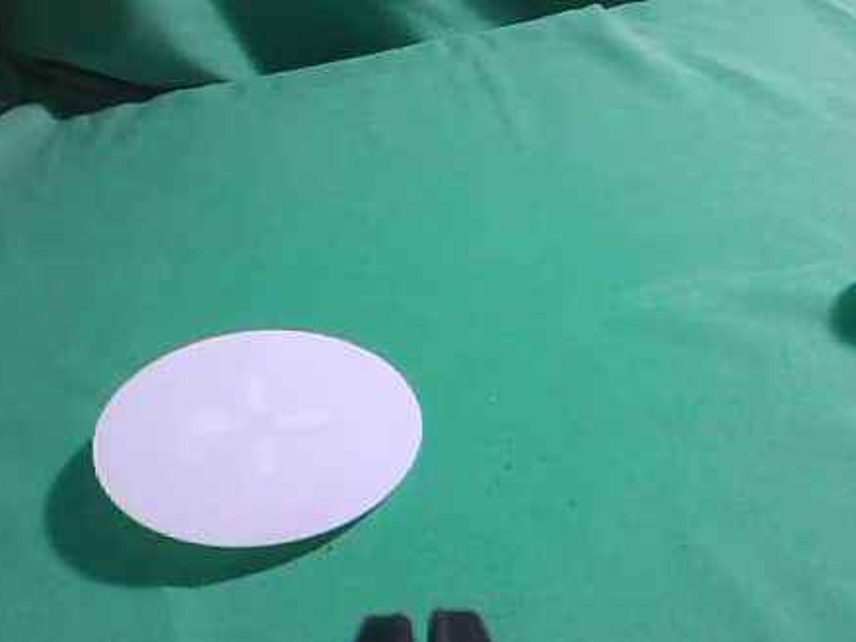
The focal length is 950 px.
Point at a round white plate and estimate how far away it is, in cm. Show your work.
Pixel: (259, 438)
Edge pixels: (94, 439), (421, 439)
Size in the image = 421 - 94 = 327 px
Real size ≈ 12.1 cm
Depth = focal length · real size / size in the image = 950 · 12.1 / 327 = 35.2 cm
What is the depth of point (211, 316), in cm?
43.5
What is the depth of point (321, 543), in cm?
31.4
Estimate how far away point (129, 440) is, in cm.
35.2
